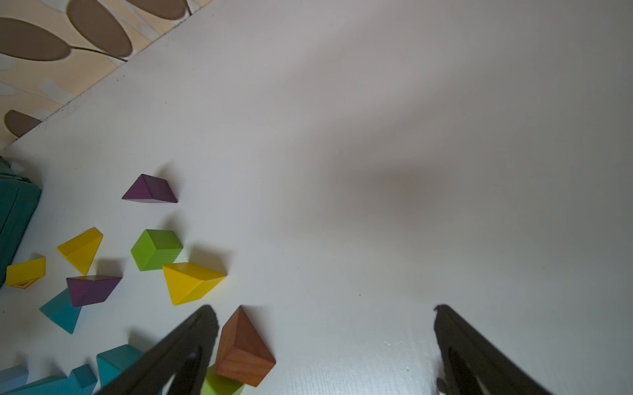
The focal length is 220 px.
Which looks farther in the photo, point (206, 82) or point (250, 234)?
point (206, 82)

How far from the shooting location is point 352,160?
0.682ft

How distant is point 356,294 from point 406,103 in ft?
0.53

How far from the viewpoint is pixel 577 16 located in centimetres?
17.0

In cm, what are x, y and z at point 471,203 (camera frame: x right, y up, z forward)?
(11.4, -0.7, 16.9)

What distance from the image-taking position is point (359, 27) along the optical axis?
23.4cm

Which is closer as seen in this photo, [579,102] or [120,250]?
[579,102]

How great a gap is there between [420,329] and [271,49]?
1.021ft

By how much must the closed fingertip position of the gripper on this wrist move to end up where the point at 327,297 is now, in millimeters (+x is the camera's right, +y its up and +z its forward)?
(5, -33, 96)

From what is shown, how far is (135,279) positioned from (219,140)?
191 mm

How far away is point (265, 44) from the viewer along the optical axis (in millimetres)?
276

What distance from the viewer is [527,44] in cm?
17.8

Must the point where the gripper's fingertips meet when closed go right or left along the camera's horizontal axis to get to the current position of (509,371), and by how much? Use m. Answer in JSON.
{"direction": "right", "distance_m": 0.053}

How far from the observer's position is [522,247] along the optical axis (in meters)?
0.15

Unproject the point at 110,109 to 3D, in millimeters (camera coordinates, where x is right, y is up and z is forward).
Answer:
(-350, 130, 367)

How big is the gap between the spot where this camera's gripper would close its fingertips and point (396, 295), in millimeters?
101

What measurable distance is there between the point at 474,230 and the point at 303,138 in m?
0.17

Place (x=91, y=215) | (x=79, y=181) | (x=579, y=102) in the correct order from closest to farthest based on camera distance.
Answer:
1. (x=579, y=102)
2. (x=91, y=215)
3. (x=79, y=181)

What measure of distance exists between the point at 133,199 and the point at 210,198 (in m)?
0.09

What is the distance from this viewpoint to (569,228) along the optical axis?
148 millimetres

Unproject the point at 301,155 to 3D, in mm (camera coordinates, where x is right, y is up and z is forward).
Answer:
(-20, 37, 227)

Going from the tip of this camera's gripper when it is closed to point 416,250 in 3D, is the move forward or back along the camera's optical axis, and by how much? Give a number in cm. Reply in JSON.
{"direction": "forward", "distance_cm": 8.0}

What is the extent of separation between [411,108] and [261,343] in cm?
23.9

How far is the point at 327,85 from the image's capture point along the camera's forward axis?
0.23 meters

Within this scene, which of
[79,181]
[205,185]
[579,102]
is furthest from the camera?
[79,181]

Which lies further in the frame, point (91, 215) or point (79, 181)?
point (79, 181)

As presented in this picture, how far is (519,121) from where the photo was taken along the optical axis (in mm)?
169
